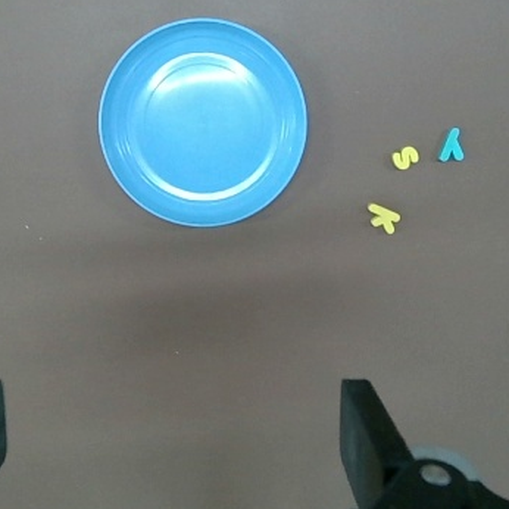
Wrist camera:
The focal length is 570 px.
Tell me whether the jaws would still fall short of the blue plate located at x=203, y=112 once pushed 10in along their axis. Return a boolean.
true
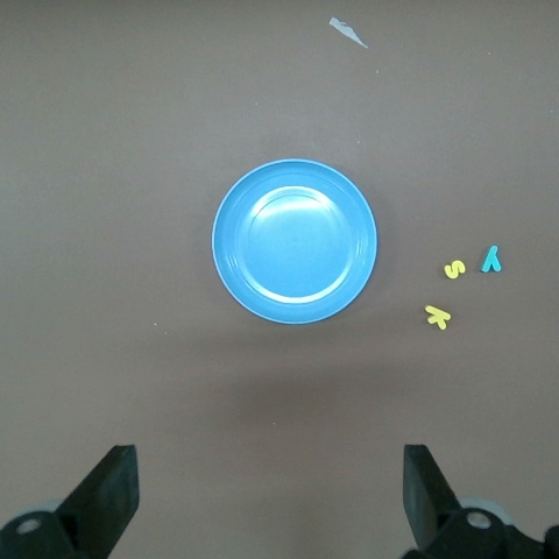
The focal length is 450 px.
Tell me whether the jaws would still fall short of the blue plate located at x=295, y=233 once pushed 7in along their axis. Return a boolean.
true
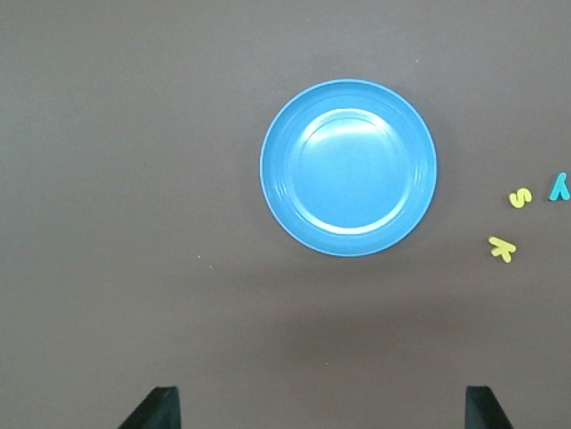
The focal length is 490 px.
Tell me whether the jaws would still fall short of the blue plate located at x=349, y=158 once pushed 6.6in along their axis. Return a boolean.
true
